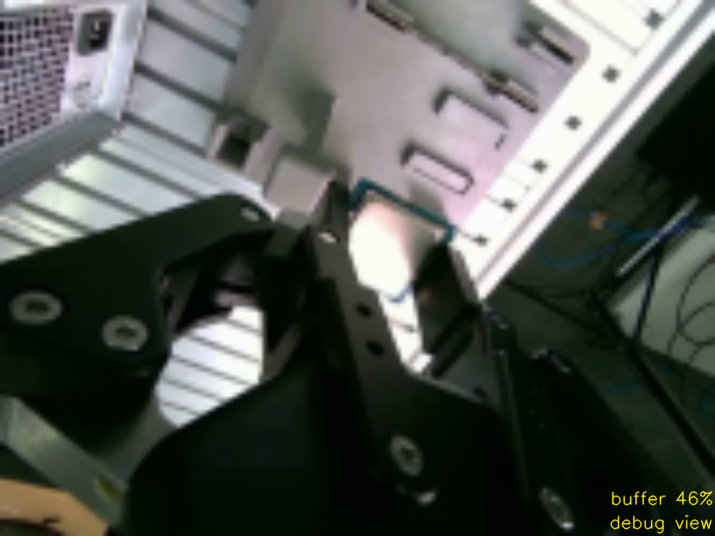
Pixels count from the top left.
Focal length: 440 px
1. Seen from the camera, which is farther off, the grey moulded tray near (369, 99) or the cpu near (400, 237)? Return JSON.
{"answer": "grey moulded tray"}
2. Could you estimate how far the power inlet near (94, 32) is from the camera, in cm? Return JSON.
{"answer_cm": 27.2}
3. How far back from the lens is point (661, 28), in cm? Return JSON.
{"answer_cm": 30.5}
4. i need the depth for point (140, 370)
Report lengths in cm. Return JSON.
{"answer_cm": 6.3}
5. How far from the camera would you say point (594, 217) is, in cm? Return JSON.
{"answer_cm": 132.7}
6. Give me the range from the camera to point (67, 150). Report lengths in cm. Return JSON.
{"answer_cm": 27.9}
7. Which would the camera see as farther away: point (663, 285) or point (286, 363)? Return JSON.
{"answer": "point (663, 285)"}
